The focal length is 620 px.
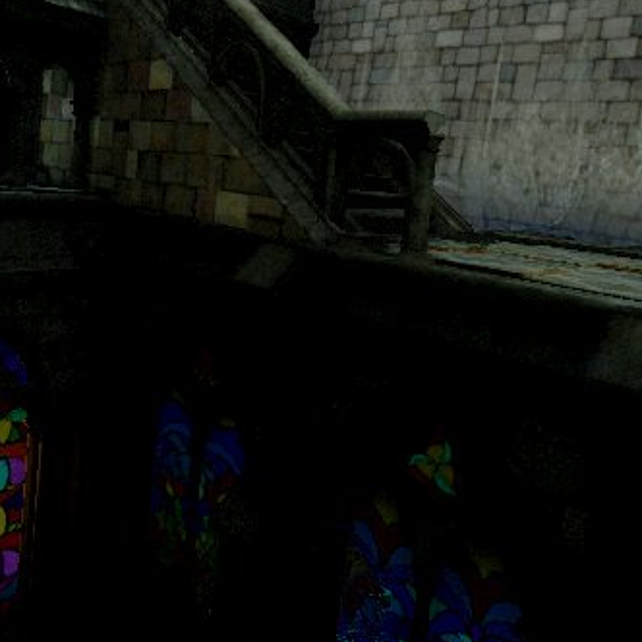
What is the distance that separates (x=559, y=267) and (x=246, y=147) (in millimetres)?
3396

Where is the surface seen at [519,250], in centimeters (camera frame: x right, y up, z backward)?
(230, 92, -763)

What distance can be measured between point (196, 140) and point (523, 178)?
227 inches

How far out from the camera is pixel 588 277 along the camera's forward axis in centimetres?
571

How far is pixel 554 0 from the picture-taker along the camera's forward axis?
32.0 feet

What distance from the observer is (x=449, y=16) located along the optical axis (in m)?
10.8

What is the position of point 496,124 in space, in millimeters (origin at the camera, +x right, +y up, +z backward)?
(2912, 3378, -10398)

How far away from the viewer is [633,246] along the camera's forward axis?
9.11m

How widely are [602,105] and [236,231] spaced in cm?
634

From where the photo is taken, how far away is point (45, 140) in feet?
29.1

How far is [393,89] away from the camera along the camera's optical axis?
37.7 ft

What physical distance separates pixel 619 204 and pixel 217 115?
6.18 metres

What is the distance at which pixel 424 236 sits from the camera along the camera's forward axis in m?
5.47

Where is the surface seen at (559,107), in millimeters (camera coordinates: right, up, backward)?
(3728, 3446, -9817)

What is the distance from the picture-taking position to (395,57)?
37.6ft

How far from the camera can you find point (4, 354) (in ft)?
49.6
